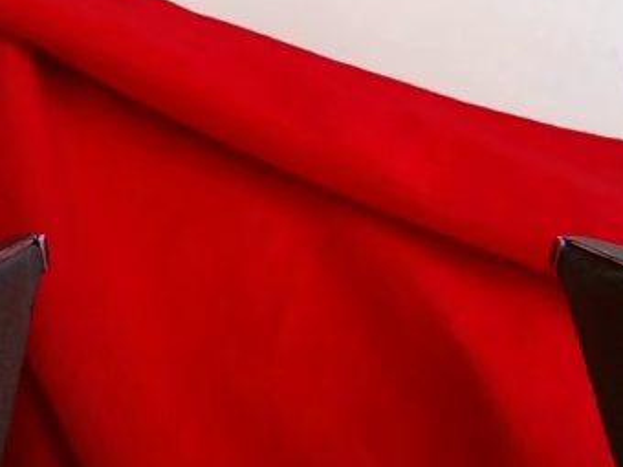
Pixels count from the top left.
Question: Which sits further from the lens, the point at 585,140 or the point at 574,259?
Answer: The point at 585,140

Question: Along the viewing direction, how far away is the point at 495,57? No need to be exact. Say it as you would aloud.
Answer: Seventeen centimetres

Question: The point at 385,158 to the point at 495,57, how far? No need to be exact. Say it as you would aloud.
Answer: Five centimetres

